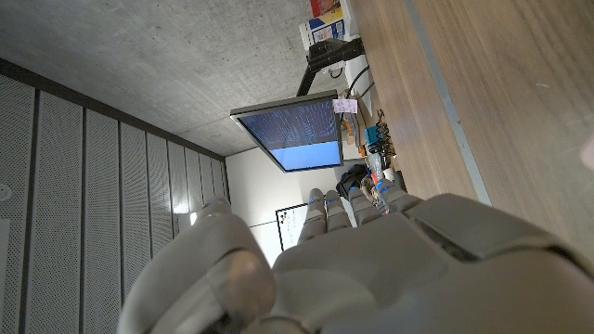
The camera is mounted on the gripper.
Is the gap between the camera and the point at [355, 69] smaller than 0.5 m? No
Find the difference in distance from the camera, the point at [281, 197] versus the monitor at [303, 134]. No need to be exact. Approx. 1.58 m
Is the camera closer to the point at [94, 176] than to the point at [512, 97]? No
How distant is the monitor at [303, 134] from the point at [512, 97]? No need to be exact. Approx. 0.71 m
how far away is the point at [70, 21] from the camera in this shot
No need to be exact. Approx. 0.92 m
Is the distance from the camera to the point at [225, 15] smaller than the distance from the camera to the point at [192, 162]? Yes
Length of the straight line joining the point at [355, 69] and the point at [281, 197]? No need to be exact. Approx. 1.68 m
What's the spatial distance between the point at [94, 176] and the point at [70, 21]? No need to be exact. Approx. 0.75 m
